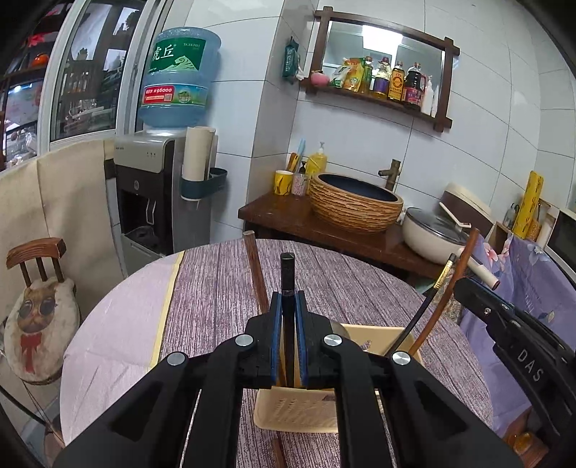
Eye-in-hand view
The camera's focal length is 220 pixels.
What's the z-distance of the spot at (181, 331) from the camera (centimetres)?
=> 29.9 centimetres
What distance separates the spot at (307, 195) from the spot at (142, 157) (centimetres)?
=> 73.4 centimetres
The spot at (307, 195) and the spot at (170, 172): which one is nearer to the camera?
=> the spot at (170, 172)
